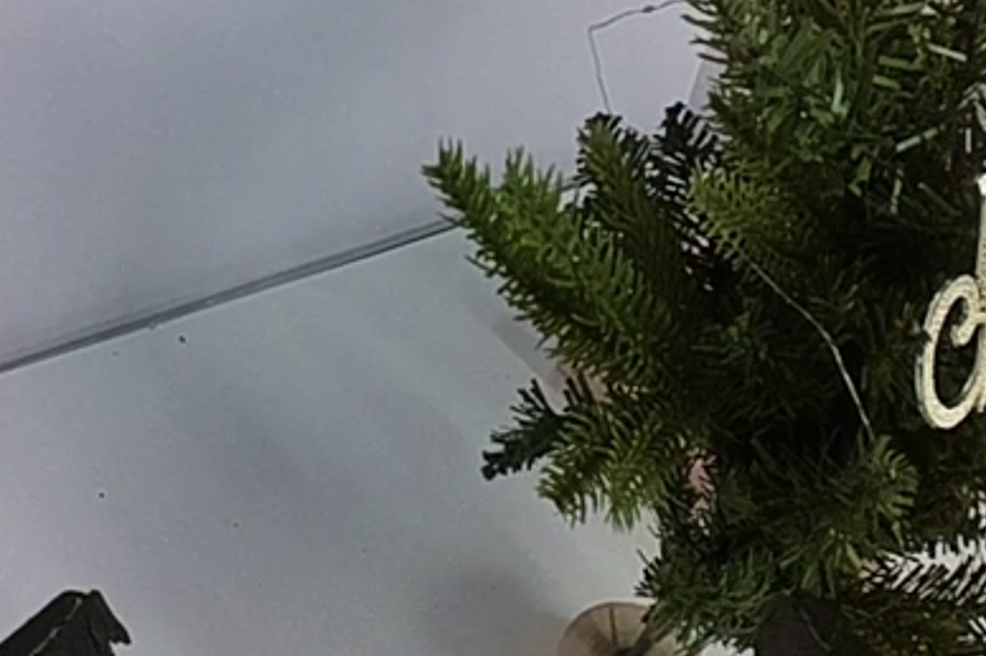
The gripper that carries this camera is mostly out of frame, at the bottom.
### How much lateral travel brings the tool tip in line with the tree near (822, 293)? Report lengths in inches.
right by 3.3 in

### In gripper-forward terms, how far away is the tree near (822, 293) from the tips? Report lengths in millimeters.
90 mm

